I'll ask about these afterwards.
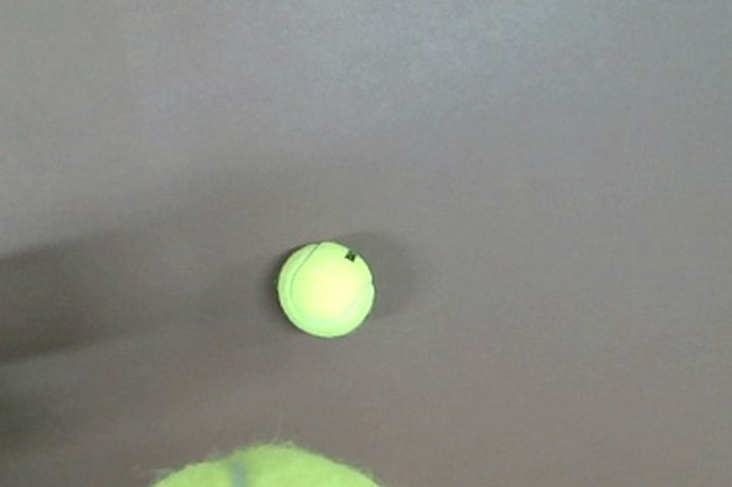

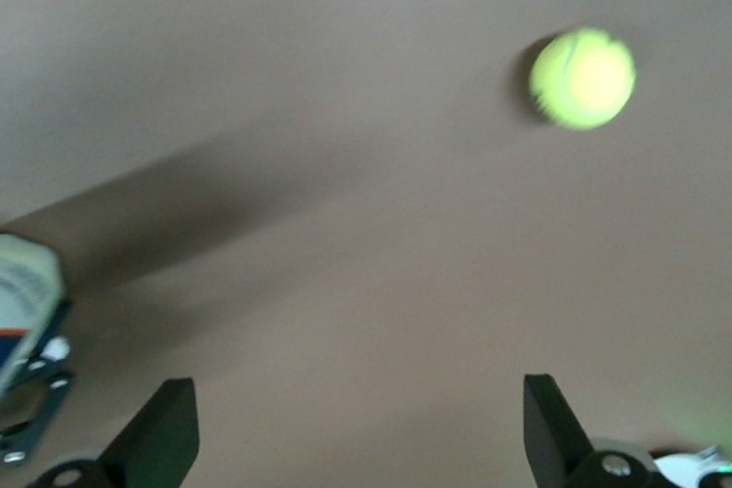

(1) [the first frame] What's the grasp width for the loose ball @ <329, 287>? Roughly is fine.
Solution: 7 cm
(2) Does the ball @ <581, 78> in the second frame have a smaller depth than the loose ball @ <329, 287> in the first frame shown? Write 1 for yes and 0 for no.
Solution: 1
